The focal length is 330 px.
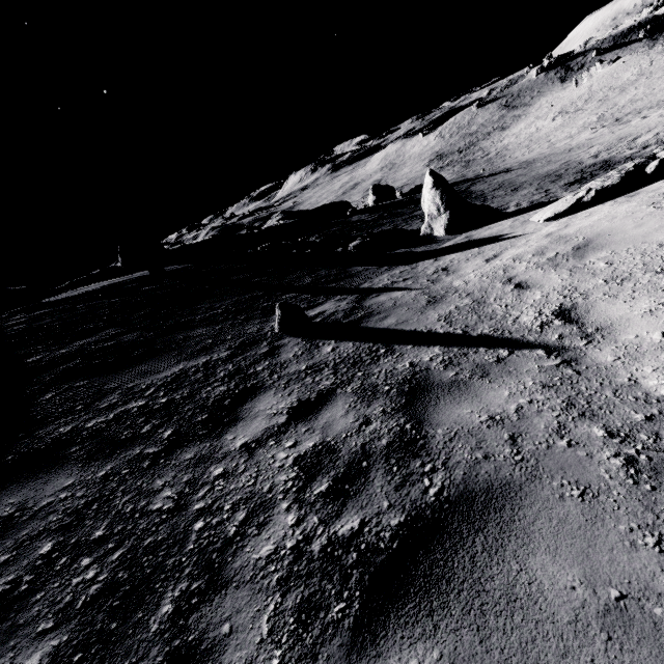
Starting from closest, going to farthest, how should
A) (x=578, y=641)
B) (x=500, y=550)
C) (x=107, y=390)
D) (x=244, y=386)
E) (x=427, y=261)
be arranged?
1. (x=578, y=641)
2. (x=500, y=550)
3. (x=244, y=386)
4. (x=107, y=390)
5. (x=427, y=261)

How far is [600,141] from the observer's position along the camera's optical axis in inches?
1198

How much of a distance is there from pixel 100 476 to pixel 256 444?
151 cm

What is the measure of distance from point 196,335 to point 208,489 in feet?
14.6

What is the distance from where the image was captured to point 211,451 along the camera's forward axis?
330cm

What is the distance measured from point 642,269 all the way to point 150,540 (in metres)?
6.09

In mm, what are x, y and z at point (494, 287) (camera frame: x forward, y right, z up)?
(5699, 2787, 757)

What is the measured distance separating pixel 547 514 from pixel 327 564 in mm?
1350

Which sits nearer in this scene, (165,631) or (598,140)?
(165,631)

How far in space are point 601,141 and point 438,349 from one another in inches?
1532

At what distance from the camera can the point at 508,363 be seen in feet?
11.7

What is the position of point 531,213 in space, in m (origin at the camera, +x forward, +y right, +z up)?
(11.09, 6.67, 3.97)

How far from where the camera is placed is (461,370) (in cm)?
365

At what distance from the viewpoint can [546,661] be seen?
140 cm

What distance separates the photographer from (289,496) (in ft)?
8.40

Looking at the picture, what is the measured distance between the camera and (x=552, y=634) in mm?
1478

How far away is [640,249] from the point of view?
4711 mm

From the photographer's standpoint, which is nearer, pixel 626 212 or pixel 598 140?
pixel 626 212

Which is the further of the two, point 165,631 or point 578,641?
point 165,631

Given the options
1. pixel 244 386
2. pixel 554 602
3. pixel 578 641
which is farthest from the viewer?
pixel 244 386

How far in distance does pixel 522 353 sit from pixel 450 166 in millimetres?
83589

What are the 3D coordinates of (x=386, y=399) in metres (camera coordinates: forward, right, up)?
(3.47, 0.57, -0.71)

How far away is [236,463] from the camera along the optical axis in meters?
3.06
